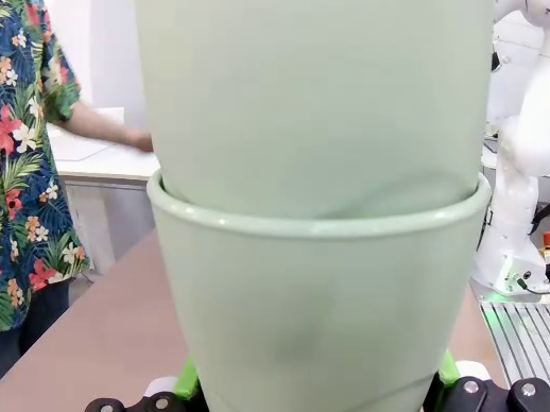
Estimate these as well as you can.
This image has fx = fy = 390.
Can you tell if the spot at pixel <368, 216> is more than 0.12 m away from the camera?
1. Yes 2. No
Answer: 2
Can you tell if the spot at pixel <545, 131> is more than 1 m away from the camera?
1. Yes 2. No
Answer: 2
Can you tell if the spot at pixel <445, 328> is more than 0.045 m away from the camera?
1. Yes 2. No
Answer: 1
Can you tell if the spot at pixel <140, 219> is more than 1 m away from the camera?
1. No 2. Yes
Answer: 2
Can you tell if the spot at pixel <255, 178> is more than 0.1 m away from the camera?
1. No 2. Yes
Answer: 1
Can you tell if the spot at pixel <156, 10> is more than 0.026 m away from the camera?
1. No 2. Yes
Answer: 2
